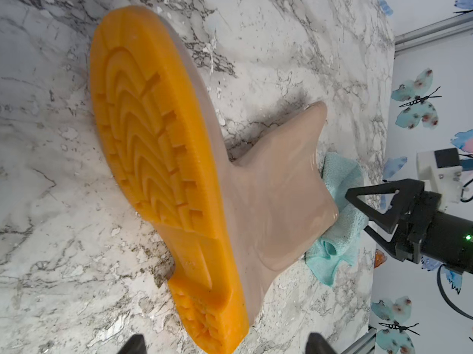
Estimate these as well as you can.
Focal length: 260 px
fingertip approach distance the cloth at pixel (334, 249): 10 in
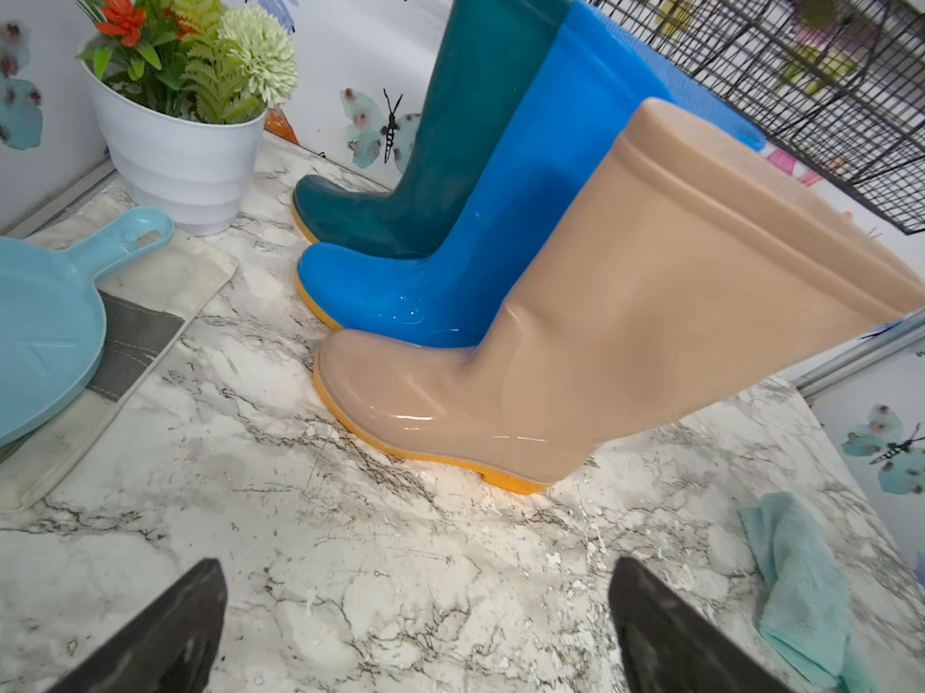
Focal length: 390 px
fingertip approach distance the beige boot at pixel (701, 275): 5 in
